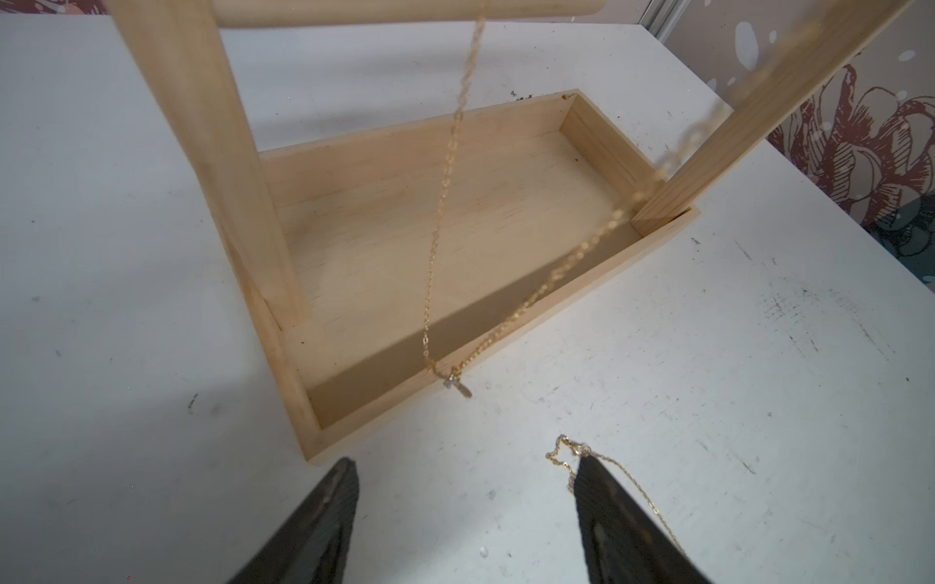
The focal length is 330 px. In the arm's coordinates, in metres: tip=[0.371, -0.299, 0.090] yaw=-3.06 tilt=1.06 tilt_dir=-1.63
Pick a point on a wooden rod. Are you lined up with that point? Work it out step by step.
Wooden rod: at (852, 21)
Going straight down, the gripper lands at: (426, 488)
Error right in the picture ≈ 0.169 m
Error up in the picture ≈ 0.173 m
Picture right, in the arm's axes = (cos(yaw), sin(yaw)) = (cos(-3.06), sin(-3.06)) = (-0.997, -0.082)
Picture up, in the arm's axes = (-sin(yaw), cos(yaw)) = (0.082, -0.997)
Move = error right * picture right + error up * picture up = 0.169 * (-0.997, -0.082) + 0.173 * (0.082, -0.997) = (-0.154, -0.186) m
Target = tip + move = (0.371, -0.299) + (-0.154, -0.186) = (0.217, -0.485) m
Distance to move = sqrt((-0.154)^2 + (-0.186)^2) = 0.241 m
Lined up (within 0.02 m)? 0.241 >= 0.02, so no
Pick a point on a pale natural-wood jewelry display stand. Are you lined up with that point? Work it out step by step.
Pale natural-wood jewelry display stand: at (323, 211)
Going straight down, the gripper lands at: (426, 488)
Error right in the picture ≈ -0.077 m
Error up in the picture ≈ 0.146 m
Picture right, in the arm's axes = (cos(yaw), sin(yaw)) = (cos(-3.06), sin(-3.06)) = (-0.997, -0.082)
Picture up, in the arm's axes = (-sin(yaw), cos(yaw)) = (0.082, -0.997)
Move = error right * picture right + error up * picture up = -0.077 * (-0.997, -0.082) + 0.146 * (0.082, -0.997) = (0.089, -0.139) m
Target = tip + move = (0.371, -0.299) + (0.089, -0.139) = (0.460, -0.438) m
Distance to move = sqrt(0.089^2 + (-0.139)^2) = 0.165 m
Lined up (within 0.02 m)? 0.165 >= 0.02, so no
